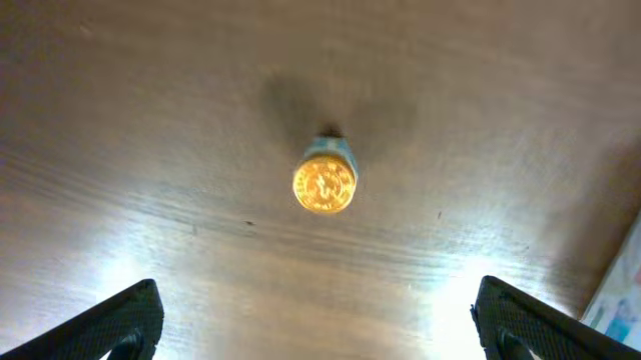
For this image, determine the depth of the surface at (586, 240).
25.5 centimetres
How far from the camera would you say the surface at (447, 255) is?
27.1 centimetres
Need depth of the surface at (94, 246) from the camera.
30.3 centimetres
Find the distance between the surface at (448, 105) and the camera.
22.6 centimetres
